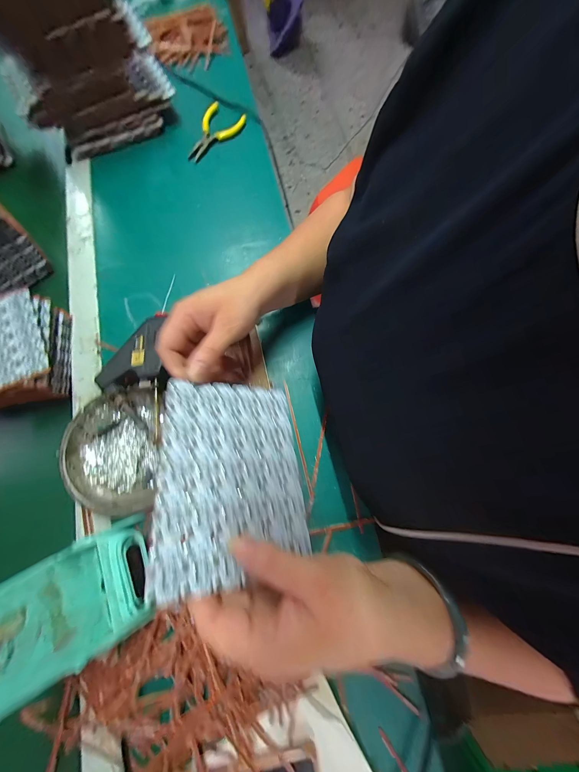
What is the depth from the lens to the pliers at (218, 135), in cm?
42.8
